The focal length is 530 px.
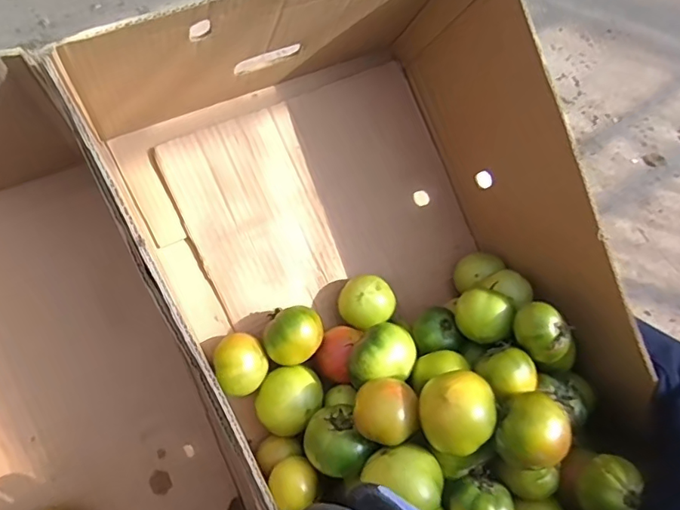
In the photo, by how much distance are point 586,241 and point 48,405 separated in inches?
20.57

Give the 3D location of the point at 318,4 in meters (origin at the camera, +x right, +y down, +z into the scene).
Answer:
(-0.018, -0.207, 0.436)

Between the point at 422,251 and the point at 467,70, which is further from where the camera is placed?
the point at 422,251

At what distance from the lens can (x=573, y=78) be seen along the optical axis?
105.9 cm

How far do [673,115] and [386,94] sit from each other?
2.340ft

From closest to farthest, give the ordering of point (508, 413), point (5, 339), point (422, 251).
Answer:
point (508, 413), point (5, 339), point (422, 251)

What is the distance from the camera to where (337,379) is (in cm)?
52.8

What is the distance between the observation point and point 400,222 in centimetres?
61.0

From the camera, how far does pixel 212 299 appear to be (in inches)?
21.21

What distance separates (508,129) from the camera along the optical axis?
499 millimetres

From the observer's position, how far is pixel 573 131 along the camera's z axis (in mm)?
981

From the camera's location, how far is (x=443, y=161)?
0.623 metres

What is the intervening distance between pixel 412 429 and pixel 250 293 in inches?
8.40

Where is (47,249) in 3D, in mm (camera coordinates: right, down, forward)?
(-287, -6, 520)

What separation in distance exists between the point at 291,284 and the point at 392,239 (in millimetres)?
131

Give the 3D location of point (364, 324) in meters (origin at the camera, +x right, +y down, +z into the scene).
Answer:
(0.024, 0.070, 0.534)

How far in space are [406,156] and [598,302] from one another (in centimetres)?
26.1

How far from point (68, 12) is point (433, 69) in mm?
907

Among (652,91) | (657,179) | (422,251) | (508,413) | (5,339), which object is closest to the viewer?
(508,413)

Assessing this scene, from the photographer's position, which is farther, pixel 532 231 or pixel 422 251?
pixel 422 251

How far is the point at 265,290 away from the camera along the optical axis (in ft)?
1.801

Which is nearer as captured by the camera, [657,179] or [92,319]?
[92,319]

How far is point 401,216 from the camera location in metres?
0.610
